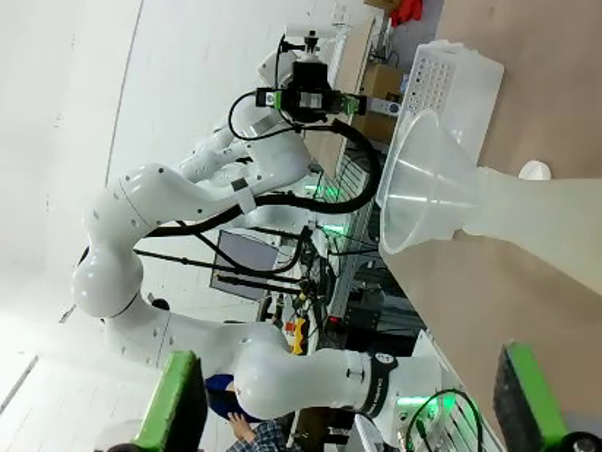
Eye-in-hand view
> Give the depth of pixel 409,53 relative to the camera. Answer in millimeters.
4040 millimeters
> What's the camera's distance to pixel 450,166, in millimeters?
344 millimeters
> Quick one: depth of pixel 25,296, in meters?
3.957 meters
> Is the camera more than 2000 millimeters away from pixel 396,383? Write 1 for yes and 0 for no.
0
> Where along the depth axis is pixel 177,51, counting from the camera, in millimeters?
4038 millimeters
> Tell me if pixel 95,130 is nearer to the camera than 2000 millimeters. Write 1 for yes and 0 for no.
0
